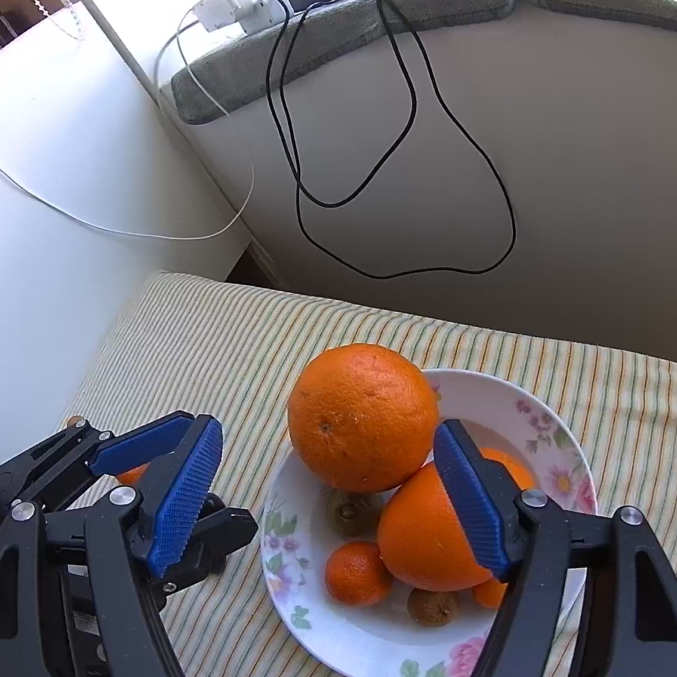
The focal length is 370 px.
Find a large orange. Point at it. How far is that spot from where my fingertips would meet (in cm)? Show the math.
Where the fingertips would meet: at (327, 430), depth: about 12.9 cm
Large orange: at (363, 410), depth: about 13.7 cm
Forward = object depth - fingertip depth = 13.7 - 12.9 = 0.8 cm
Right of the fingertips: about 1.4 cm
Down from the fingertips: about -0.6 cm
Distance = sqrt(forward^2 + right^2 + down^2) = sqrt(0.8^2 + 1.4^2 + (-0.6)^2) = 1.7 cm
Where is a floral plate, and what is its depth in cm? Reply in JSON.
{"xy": [347, 642], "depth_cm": 12.9}
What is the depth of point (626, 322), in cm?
36.3
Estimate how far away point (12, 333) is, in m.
0.309
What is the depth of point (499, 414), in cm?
16.9
